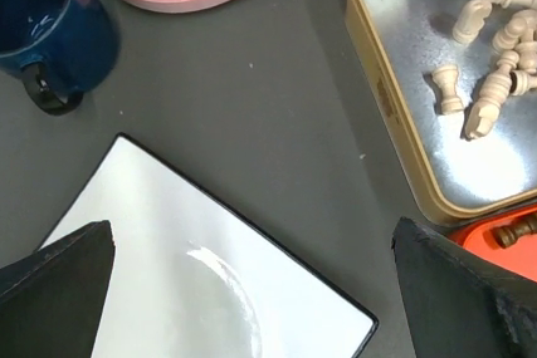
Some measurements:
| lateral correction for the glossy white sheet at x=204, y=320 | left |
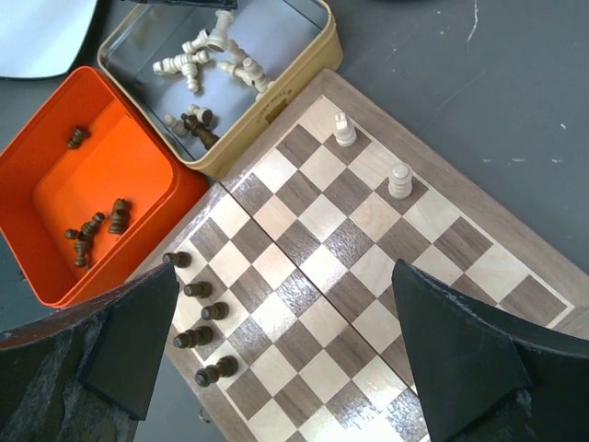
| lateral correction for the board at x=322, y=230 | right |
